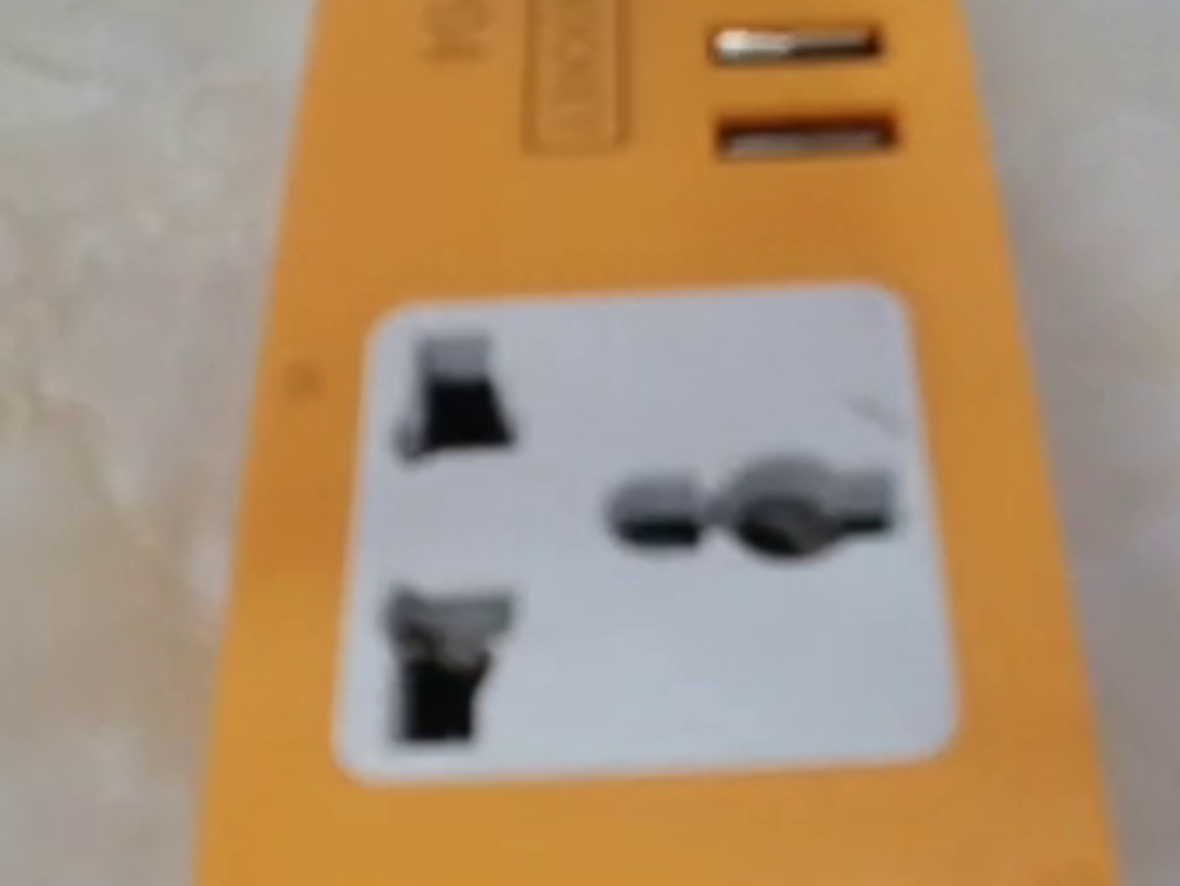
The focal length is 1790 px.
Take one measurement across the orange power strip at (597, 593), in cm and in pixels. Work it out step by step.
True span ~ 4.8 cm
Opposite edges: (236, 593), (1066, 593)
Span in the image = 1066 - 236 = 830 px
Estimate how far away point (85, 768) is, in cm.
13.6
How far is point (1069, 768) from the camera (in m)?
0.093
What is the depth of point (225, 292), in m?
0.169
